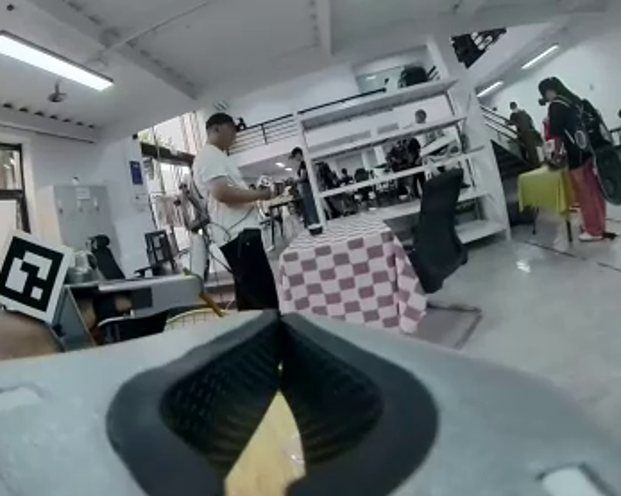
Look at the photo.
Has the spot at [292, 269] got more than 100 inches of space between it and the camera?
No.
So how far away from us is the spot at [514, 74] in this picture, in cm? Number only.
388.8
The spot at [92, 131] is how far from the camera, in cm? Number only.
329.7
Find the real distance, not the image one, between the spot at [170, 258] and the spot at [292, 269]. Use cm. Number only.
385.9
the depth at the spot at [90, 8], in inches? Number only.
46.1
